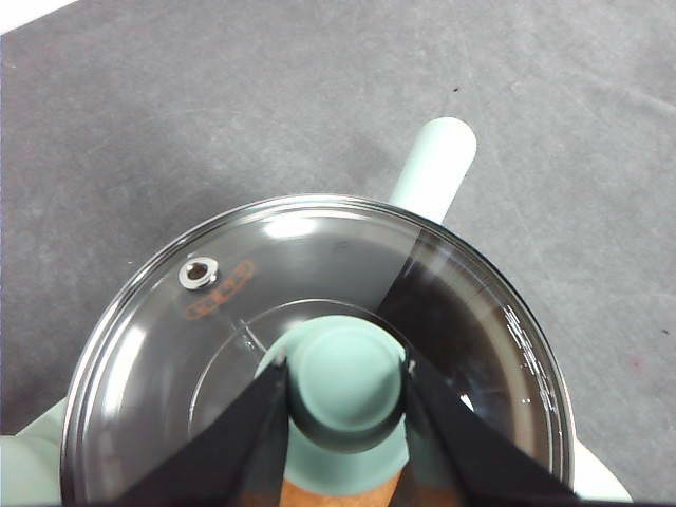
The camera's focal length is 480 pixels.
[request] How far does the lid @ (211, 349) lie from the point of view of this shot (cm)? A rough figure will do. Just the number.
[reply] 18
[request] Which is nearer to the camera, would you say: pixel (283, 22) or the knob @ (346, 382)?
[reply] knob @ (346, 382)
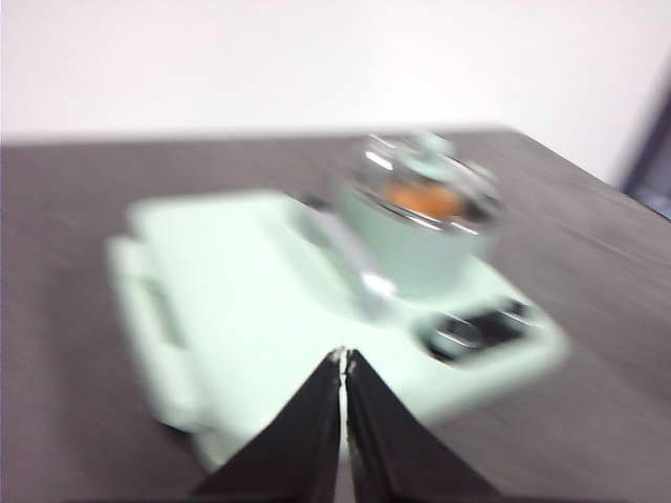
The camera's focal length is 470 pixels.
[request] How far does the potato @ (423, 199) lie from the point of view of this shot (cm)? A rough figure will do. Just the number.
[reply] 46
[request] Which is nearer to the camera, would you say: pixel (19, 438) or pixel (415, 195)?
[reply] pixel (19, 438)
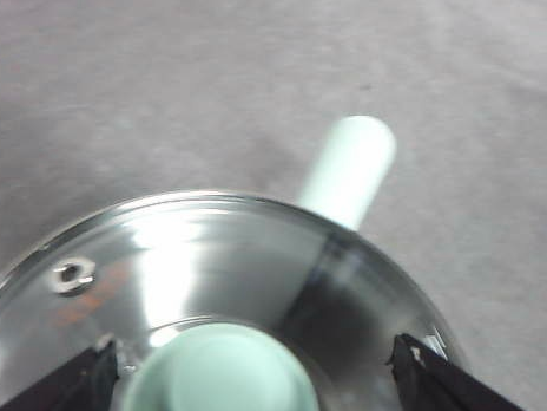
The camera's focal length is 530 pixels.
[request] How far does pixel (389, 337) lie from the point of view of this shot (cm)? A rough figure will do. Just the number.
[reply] 17
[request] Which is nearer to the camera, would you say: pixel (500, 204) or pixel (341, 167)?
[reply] pixel (341, 167)
